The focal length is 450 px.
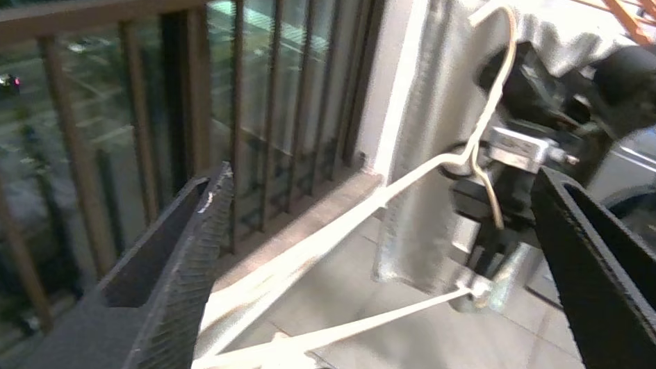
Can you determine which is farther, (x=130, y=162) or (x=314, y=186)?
(x=314, y=186)

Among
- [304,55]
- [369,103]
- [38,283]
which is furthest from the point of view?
[369,103]

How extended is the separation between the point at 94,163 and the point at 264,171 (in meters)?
0.51

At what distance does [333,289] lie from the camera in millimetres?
1693

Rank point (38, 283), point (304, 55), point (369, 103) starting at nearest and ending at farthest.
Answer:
1. point (38, 283)
2. point (304, 55)
3. point (369, 103)

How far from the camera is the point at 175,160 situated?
3.361 feet

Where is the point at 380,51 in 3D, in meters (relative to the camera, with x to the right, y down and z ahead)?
(0.178, -0.454, 1.557)

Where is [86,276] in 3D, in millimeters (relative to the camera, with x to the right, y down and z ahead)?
(-517, 199, 974)

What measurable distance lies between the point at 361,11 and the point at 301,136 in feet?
1.38

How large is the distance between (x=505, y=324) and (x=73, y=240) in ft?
4.80

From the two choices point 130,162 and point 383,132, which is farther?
point 383,132

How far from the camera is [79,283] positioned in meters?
0.97

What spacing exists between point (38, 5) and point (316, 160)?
95.7 cm

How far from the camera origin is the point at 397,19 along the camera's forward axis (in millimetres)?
1480

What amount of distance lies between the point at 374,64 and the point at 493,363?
3.678 feet

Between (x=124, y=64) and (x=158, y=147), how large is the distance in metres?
0.21

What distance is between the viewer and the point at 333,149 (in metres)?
1.61

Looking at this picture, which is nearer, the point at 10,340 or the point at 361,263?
the point at 10,340

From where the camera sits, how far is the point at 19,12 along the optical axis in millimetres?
662

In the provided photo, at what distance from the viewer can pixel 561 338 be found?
1.66 meters

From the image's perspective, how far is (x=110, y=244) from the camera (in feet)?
3.24

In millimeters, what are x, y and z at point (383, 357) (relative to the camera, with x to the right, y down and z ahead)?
(183, 580, 1490)

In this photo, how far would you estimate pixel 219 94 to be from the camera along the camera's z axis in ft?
3.40
